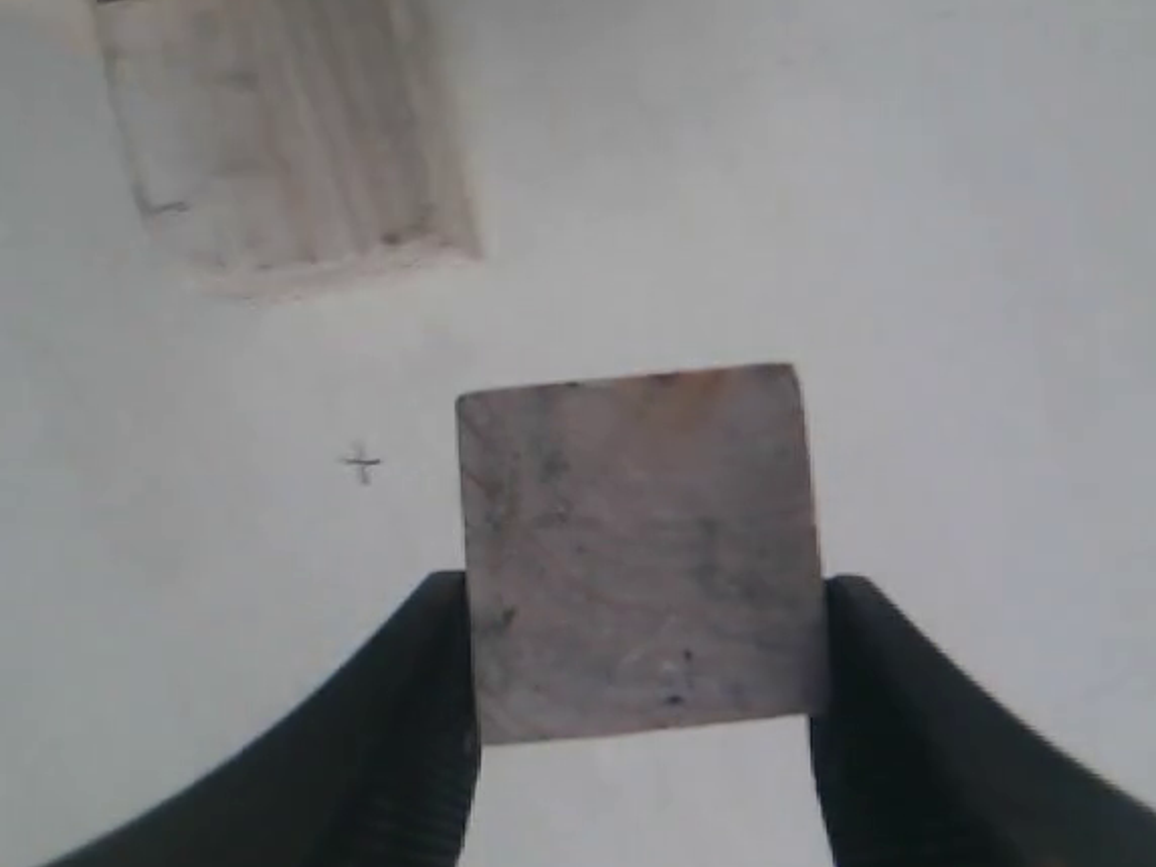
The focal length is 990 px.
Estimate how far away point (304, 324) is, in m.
0.220
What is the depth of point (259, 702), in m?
0.222
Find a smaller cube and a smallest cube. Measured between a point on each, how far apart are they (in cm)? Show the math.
Smaller cube: at (281, 112), depth ≈ 16.2 cm
Smallest cube: at (639, 552), depth ≈ 9.8 cm
Difference across the image ≈ 8.3 cm
Depth difference = 16.2 - 9.8 = 6.4 cm
Straight-line distance = √(difference across the image² + depth difference²) = √(8.3² + 6.4²) = 10.5 cm
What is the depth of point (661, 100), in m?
0.219
